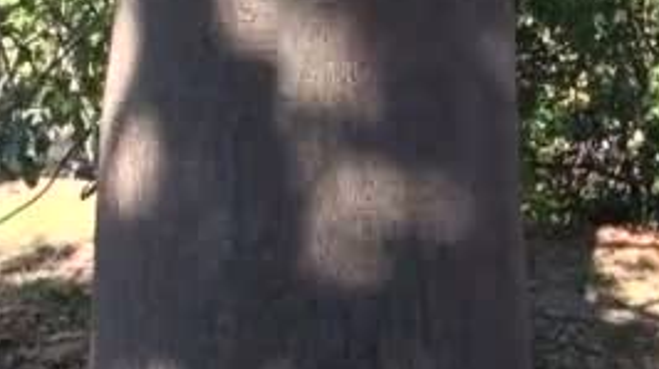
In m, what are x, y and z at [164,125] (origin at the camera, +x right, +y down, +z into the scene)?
(-0.21, -0.08, 2.09)

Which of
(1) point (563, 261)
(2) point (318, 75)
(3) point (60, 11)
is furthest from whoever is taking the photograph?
(1) point (563, 261)

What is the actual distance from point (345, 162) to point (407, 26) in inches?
7.5

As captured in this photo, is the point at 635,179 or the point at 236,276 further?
the point at 635,179

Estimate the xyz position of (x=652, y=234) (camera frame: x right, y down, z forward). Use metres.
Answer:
(1.69, 0.26, 8.55)

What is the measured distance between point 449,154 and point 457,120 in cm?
5

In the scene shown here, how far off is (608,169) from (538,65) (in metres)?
0.74

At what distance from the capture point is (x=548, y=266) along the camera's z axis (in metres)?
7.64

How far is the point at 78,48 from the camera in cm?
432

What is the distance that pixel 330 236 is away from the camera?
6.62 ft

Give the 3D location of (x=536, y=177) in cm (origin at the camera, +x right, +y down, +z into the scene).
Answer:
(108, -4, 861)

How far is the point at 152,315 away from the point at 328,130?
33cm

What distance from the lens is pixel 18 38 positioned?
4453 millimetres

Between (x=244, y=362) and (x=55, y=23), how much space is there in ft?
8.72

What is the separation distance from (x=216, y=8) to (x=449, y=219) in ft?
1.30

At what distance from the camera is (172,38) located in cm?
208

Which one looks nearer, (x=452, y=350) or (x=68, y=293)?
(x=452, y=350)

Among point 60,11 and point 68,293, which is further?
point 68,293

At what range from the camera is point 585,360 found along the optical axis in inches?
237

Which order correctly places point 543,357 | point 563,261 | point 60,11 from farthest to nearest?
point 563,261, point 543,357, point 60,11

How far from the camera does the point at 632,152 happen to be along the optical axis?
28.1ft

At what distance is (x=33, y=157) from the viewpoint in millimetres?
4372

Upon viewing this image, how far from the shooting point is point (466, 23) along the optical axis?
2134 millimetres
